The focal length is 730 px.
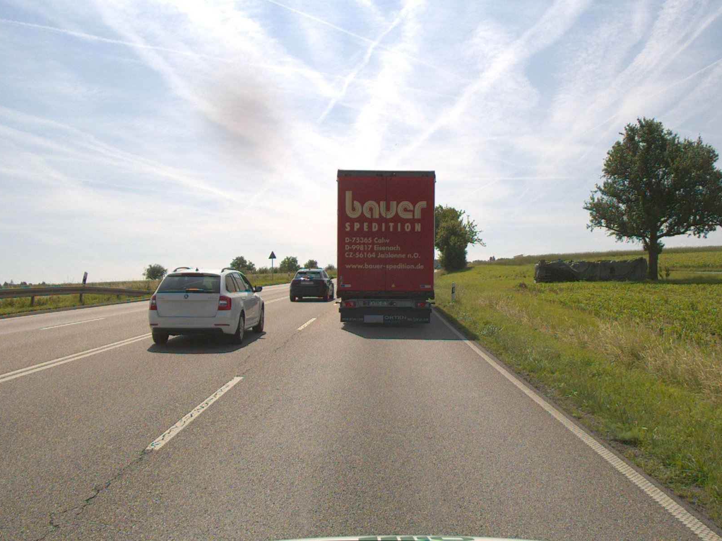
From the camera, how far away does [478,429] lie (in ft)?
22.9

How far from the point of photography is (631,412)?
23.4ft

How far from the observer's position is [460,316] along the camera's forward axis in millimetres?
21757

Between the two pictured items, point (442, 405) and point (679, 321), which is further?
point (679, 321)

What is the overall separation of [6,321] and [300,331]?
404 inches

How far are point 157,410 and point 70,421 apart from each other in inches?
35.9

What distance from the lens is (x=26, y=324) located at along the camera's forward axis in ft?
66.5

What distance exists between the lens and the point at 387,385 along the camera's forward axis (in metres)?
9.59

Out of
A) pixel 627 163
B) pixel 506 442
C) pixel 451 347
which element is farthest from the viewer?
pixel 627 163

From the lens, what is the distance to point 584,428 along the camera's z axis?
275 inches

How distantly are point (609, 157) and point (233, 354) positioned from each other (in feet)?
163

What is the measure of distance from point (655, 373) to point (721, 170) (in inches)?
1766

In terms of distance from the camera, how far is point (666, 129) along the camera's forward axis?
54767 mm

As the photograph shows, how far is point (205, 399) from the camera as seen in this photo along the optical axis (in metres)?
8.48

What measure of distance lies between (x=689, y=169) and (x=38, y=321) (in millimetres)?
43766

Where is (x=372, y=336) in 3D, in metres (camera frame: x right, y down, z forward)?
(0.26, 1.42, 16.44)

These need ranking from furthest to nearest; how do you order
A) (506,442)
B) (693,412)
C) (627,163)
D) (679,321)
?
(627,163), (679,321), (693,412), (506,442)

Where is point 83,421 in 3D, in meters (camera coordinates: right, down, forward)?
(-2.75, 1.43, 7.31)

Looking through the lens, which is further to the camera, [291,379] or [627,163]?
[627,163]

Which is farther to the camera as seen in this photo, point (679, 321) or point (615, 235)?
point (615, 235)

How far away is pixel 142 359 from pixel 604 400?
25.0 feet

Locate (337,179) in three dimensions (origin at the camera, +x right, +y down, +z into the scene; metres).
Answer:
(-0.60, -2.20, 18.41)

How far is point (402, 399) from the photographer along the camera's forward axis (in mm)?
8557
